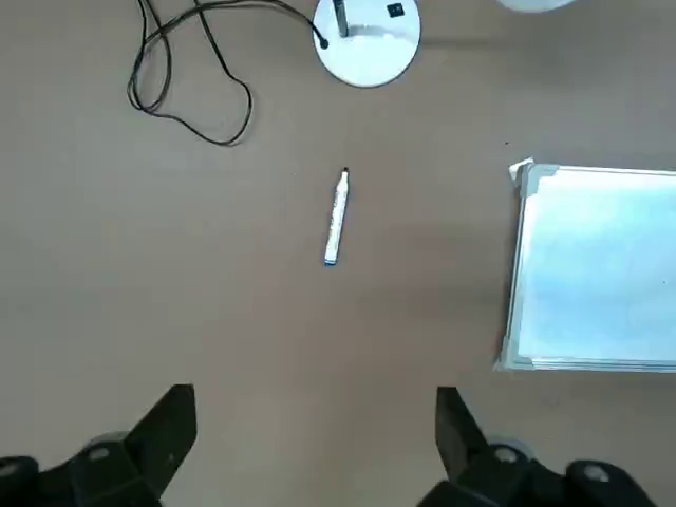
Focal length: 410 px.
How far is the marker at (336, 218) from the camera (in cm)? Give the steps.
Actual size ≈ 13.6 cm
Endpoints: (329, 266), (345, 168)
Size in the image = √((345 - 329)² + (266 - 168)²) = 99 px
Distance = focal length × actual size / size in the image = 410 × 13.6 / 99 = 56.3 cm
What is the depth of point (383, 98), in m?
0.548
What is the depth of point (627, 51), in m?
0.543
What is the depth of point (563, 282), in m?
0.585
